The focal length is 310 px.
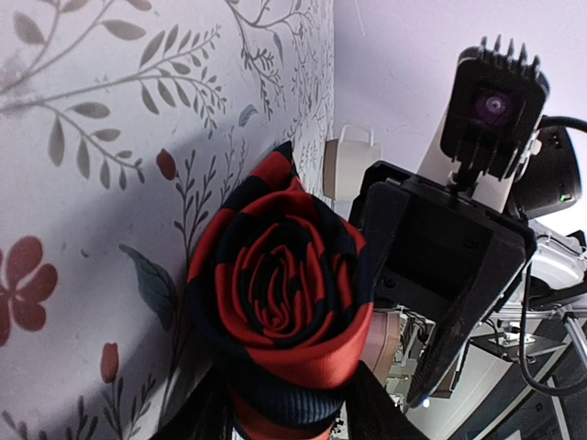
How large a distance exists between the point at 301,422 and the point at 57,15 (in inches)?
3.94

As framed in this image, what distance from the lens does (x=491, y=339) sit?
74.9 centimetres

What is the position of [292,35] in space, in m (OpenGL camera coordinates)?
(0.001, 0.122, -0.188)

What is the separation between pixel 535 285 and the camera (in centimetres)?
35.6

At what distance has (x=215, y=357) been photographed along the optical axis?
2.81 inches

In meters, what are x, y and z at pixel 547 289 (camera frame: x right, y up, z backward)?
(0.370, -0.106, -0.340)

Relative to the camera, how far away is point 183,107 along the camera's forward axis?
79 millimetres

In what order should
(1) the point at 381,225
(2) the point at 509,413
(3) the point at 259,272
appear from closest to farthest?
(3) the point at 259,272 → (1) the point at 381,225 → (2) the point at 509,413

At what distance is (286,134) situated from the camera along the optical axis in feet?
0.655

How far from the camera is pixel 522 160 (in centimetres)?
10.1

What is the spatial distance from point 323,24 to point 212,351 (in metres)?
0.376

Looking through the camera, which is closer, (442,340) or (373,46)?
(442,340)

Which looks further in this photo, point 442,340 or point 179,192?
point 442,340

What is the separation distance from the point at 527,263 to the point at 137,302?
162mm

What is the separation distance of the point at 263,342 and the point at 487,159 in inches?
4.12

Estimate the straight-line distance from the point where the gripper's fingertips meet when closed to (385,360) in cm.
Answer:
83.7

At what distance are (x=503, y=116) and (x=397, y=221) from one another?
6.1 centimetres

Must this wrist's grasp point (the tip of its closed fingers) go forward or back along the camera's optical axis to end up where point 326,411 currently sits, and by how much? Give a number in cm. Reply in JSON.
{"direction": "back", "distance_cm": 2.3}

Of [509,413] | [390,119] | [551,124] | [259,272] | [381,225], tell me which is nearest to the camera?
[259,272]

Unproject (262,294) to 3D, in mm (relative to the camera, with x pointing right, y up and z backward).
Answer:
(-8, -22, -85)

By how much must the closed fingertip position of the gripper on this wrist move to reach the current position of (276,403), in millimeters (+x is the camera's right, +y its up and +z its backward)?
(-4, 6, 27)

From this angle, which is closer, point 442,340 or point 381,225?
point 442,340

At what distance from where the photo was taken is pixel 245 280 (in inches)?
3.35

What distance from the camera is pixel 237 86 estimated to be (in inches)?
4.43

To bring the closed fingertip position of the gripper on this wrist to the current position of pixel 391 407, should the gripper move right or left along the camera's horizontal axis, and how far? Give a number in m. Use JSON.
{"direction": "right", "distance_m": 0.024}

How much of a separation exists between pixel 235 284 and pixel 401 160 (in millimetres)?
592

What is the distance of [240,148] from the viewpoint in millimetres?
124
